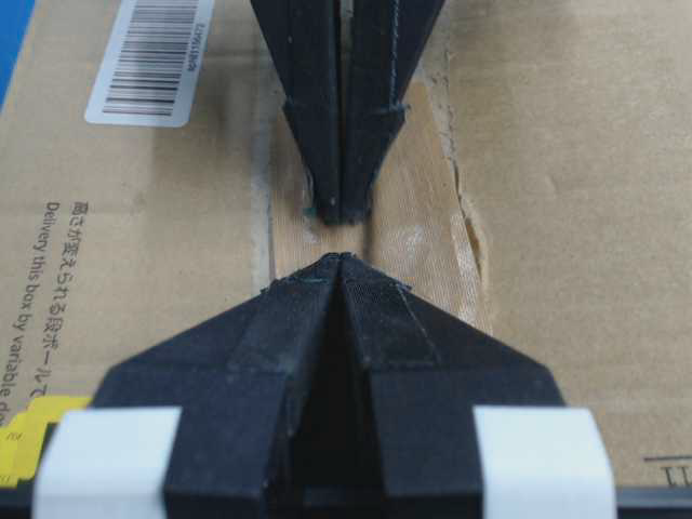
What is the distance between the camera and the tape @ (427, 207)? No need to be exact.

160 mm

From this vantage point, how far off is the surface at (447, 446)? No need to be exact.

65 mm

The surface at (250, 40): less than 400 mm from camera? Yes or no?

yes

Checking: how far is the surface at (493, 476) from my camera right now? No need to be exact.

61 mm

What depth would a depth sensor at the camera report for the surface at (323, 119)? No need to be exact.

141 mm

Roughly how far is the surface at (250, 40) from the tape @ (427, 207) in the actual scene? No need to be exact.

69 mm

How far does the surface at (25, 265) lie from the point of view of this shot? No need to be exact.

162 mm

